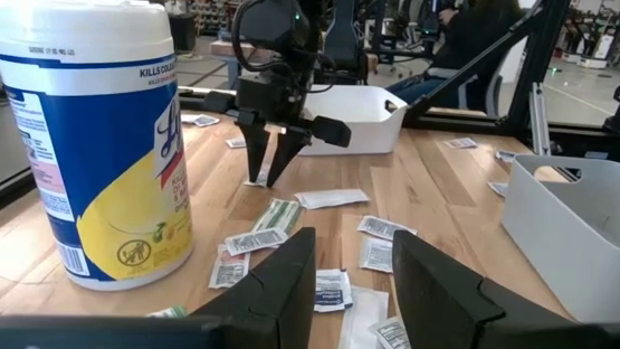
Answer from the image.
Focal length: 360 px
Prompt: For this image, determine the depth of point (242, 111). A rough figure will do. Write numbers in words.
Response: forty-four centimetres

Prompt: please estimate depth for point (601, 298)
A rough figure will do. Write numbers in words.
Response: twenty-seven centimetres

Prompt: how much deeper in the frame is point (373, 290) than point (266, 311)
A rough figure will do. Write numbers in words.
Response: twenty-six centimetres

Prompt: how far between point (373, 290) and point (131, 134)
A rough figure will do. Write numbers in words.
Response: twenty-three centimetres

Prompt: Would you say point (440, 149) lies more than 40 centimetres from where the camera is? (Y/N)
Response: Y

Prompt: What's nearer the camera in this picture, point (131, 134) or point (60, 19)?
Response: point (60, 19)

